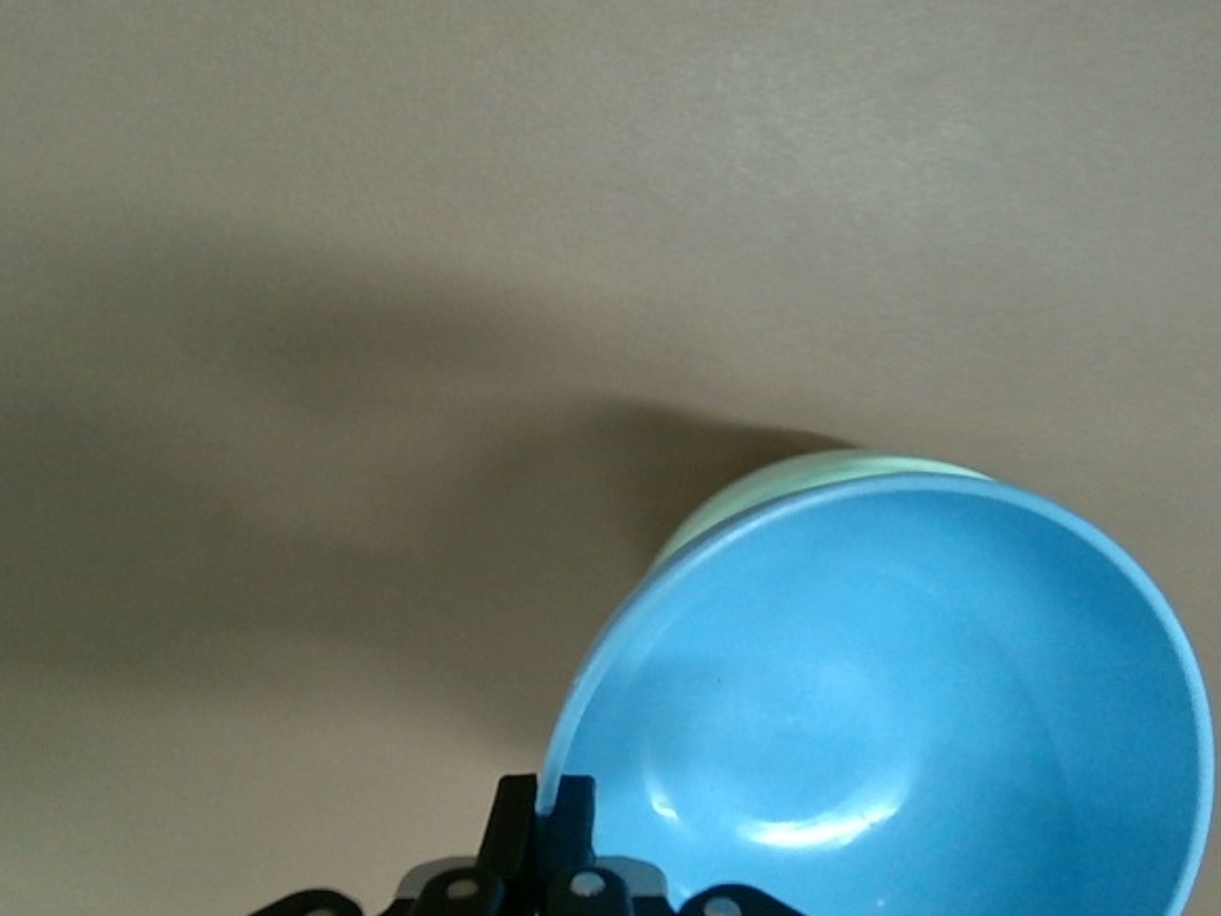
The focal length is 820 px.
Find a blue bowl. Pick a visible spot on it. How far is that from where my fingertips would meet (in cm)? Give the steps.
Where the fingertips would meet: pixel (546, 823), depth ≈ 16.4 cm
Blue bowl: pixel (902, 704), depth ≈ 18.9 cm
Forward = object depth - fingertip depth = 18.9 - 16.4 = 2.5 cm
Right of the fingertips ≈ 8.1 cm
Down from the fingertips ≈ -1.8 cm
Straight-line distance = √(forward² + right² + down²) = √(2.5² + 8.1² + (-1.8)²) = 8.7 cm
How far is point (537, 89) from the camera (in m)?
0.218
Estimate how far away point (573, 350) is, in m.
0.244
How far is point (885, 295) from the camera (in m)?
0.240
